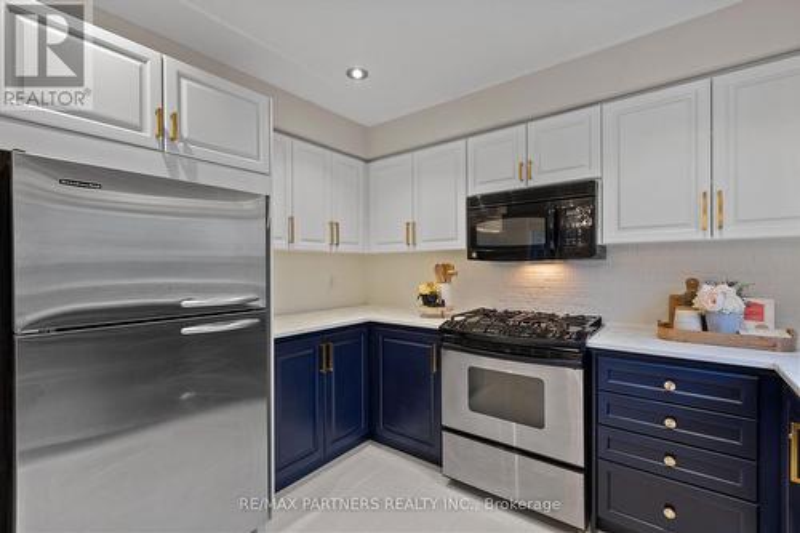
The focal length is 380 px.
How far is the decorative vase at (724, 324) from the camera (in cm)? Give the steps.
Opposite edges: (706, 322), (743, 323)
Actual size ≈ 17.9 cm
Size in the image = √((743 − 706)² + (323 − 322)²) = 37 px
Distance = focal length × actual size ÷ size in the image = 380 × 17.9 ÷ 37 = 183.8 cm
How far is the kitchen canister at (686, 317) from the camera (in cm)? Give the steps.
Opposite edges: (673, 319), (702, 319)
Actual size ≈ 14.5 cm
Size in the image = 702 − 673 = 29 px
Distance = focal length × actual size ÷ size in the image = 380 × 14.5 ÷ 29 = 190.0 cm
